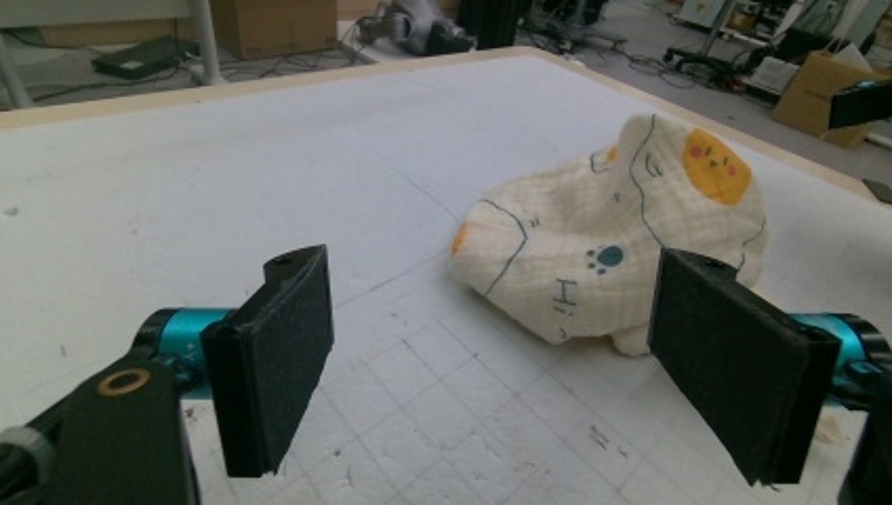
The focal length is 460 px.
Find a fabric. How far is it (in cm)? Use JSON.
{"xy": [564, 232], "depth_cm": 20.6}
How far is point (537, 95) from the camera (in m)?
0.45
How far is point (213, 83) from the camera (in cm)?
173.8
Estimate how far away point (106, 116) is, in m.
0.30
